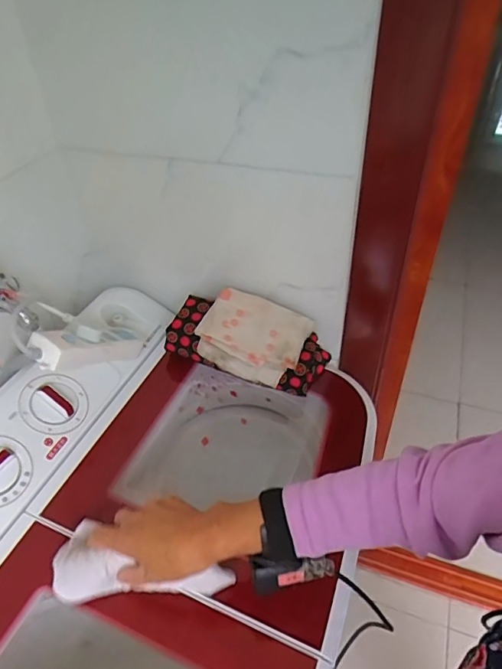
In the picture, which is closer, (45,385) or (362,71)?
(362,71)

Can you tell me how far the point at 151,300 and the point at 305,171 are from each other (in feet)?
1.157

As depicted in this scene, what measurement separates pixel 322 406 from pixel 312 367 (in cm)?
6.2

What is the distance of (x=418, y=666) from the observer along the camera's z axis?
1.131 m

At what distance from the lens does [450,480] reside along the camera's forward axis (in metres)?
0.338

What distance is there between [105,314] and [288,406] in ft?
1.039

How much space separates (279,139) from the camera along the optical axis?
1.823 ft

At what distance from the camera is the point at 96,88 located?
62.6 cm

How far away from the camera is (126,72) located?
59.3 centimetres

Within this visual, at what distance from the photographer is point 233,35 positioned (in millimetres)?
488

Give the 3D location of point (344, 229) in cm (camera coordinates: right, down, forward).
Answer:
(12.0, -13.4, 60.5)

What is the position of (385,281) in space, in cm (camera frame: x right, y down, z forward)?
(29.5, -11.7, 104.1)

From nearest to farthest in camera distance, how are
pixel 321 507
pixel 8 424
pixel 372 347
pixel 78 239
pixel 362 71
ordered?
pixel 321 507
pixel 362 71
pixel 8 424
pixel 78 239
pixel 372 347

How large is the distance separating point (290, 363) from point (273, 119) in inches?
11.92

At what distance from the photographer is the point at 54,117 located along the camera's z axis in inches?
26.42

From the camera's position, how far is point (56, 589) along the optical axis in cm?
45.3

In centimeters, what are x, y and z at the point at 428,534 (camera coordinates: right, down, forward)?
(14.0, 15.7, 37.3)

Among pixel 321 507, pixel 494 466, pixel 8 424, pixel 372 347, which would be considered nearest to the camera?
pixel 494 466

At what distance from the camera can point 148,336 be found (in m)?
0.748

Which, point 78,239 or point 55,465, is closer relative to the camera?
point 55,465

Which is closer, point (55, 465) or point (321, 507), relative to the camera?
point (321, 507)

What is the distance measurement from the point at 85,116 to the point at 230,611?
0.648 m

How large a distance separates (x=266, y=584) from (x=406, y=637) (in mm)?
1012
